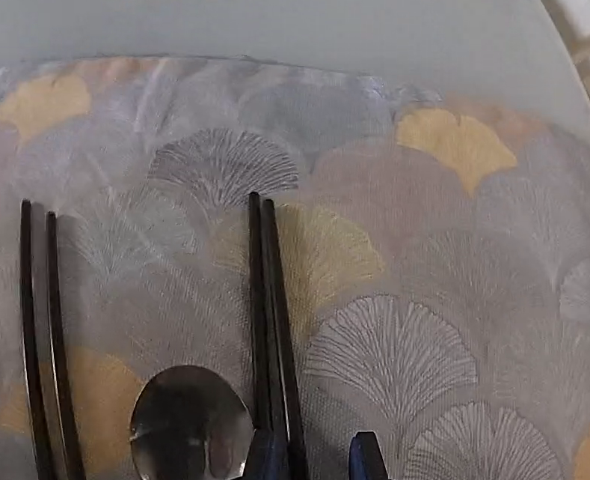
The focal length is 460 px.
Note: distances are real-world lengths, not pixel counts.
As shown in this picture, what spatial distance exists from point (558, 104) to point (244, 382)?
242 mm

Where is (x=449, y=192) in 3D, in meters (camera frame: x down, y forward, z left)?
(-0.020, 0.178, -0.061)

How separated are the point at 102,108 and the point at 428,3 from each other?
0.230 m

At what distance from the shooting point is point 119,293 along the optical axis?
147 millimetres

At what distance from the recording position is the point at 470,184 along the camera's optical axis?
0.594 feet

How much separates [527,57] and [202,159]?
0.231 meters

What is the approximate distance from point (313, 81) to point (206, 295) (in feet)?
0.373

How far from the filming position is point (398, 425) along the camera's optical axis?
0.423 feet

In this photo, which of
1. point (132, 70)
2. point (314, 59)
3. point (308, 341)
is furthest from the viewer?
point (314, 59)

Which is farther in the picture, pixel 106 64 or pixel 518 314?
pixel 106 64

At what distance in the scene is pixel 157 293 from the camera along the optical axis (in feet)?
0.484

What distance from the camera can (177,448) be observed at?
0.366 feet

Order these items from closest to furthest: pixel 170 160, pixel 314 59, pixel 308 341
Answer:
pixel 308 341 < pixel 170 160 < pixel 314 59

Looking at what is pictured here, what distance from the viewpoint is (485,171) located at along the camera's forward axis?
18.6cm

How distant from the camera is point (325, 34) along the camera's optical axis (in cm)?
24.5

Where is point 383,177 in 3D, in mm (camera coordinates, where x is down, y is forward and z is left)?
(-25, 178, -34)

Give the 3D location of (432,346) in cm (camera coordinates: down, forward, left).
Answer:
(3.4, 14.4, -4.5)

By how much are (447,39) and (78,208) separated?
0.231m

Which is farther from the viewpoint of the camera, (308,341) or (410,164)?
(410,164)

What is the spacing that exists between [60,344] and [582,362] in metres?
0.186

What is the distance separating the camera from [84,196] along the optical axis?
16.7 centimetres

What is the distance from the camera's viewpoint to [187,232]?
0.525 feet

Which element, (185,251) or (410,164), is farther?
(410,164)
